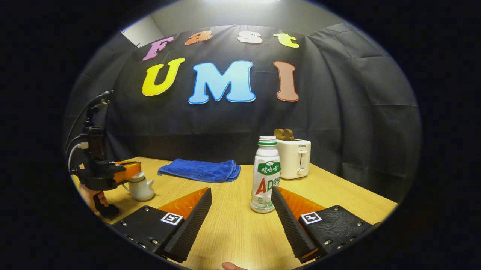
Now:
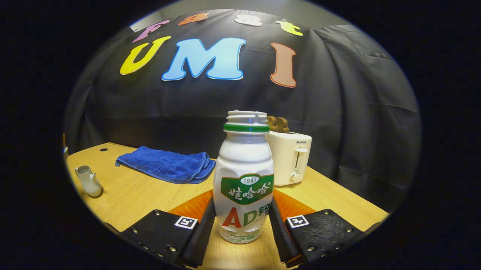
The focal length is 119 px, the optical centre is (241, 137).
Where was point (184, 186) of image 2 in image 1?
[222, 184]
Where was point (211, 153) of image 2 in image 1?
[236, 160]
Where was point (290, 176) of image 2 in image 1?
[296, 171]
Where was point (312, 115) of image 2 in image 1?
[314, 122]
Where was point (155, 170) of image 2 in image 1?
[197, 175]
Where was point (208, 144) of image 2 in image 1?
[233, 154]
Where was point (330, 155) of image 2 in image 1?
[334, 154]
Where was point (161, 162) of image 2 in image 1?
[200, 169]
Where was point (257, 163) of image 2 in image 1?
[273, 158]
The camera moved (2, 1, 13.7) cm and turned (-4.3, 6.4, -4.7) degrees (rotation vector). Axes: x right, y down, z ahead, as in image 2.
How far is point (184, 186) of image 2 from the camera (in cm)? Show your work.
Same point in image 1: (222, 184)
Lens distortion: too large to triangulate
Depth ~ 26.0 cm
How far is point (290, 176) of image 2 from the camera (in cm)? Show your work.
Same point in image 1: (296, 171)
Lens distortion: too large to triangulate
Depth ~ 27.8 cm
